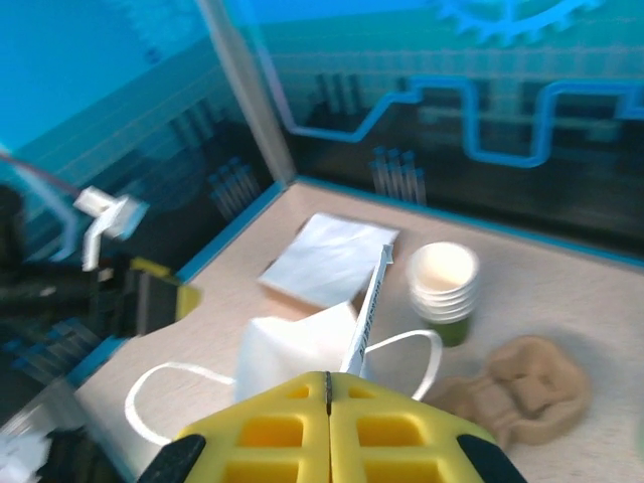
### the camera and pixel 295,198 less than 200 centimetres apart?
Yes

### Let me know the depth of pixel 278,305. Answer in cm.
~79.8 centimetres

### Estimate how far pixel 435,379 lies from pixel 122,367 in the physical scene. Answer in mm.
~616 millimetres

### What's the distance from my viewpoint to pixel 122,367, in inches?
~31.4 inches

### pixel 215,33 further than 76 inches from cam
No

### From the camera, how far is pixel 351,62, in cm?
~75.3 centimetres

